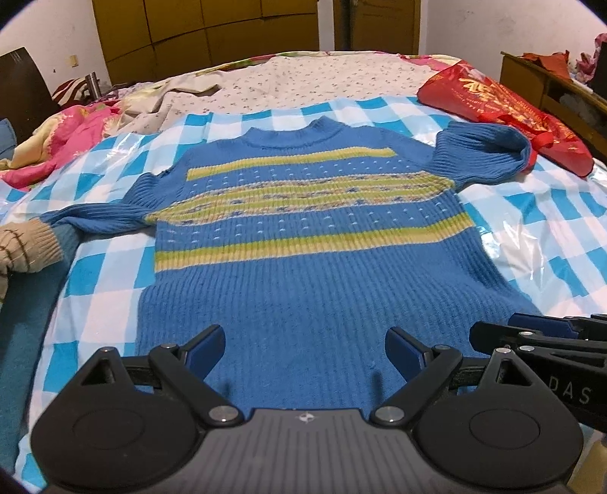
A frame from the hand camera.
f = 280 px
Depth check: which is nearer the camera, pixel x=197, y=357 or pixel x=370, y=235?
Pixel x=197, y=357

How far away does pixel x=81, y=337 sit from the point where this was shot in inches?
8.0 in

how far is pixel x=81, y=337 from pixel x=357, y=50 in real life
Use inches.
115.0 in

